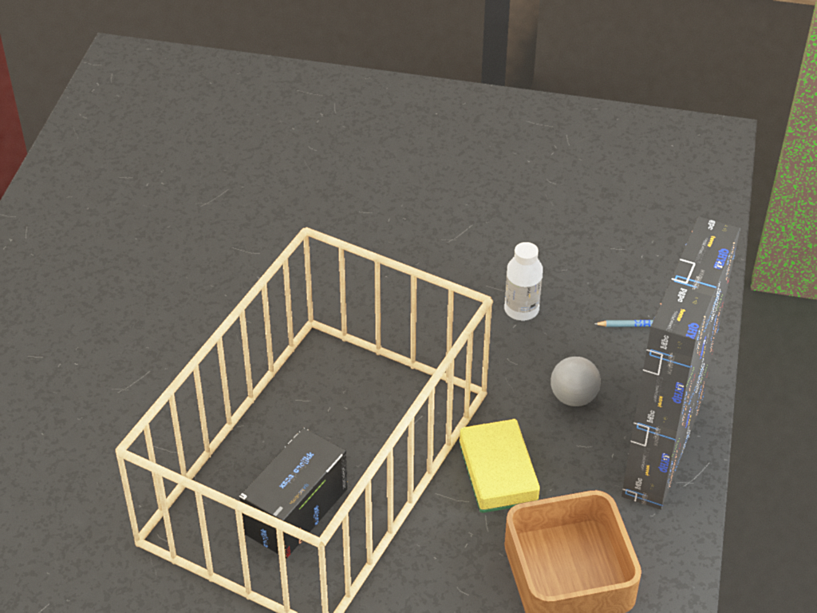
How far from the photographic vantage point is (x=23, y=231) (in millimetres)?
2208

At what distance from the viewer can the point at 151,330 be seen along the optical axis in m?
2.08

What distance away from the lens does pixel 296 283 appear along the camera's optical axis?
2139 millimetres

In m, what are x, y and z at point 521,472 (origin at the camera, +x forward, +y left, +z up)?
(1.874, -0.137, -0.202)

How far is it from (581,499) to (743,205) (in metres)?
0.64

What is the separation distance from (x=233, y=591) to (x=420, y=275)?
1.446 ft

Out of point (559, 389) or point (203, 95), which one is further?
point (203, 95)

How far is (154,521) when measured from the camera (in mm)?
1847

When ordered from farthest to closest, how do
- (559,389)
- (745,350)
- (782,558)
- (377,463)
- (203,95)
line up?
(745,350) > (782,558) > (203,95) > (559,389) > (377,463)

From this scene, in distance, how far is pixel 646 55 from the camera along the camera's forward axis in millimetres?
3987

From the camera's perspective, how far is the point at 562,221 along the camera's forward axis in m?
2.23

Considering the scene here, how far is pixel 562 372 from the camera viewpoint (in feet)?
6.41

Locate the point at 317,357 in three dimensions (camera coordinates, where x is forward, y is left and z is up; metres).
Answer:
(2.044, 0.121, -0.067)

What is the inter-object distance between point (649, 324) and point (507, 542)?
0.42 meters

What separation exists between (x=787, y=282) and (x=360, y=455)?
1.70 metres

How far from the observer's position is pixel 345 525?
1672mm

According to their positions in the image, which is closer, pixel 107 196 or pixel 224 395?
pixel 224 395
